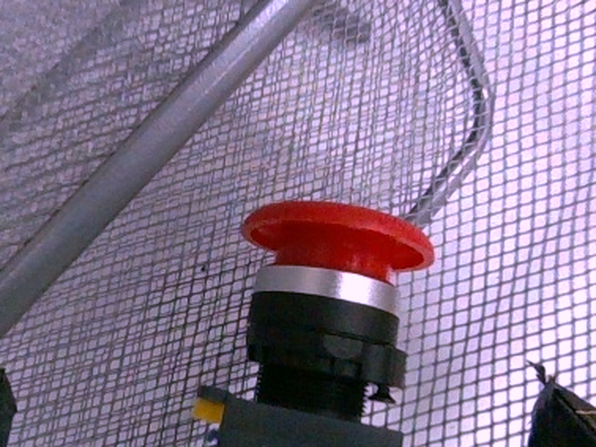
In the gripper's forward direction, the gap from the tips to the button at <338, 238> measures 1.8cm.
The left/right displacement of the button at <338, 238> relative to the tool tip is 1.4cm to the right.
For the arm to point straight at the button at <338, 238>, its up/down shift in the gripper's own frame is 1.5cm up.
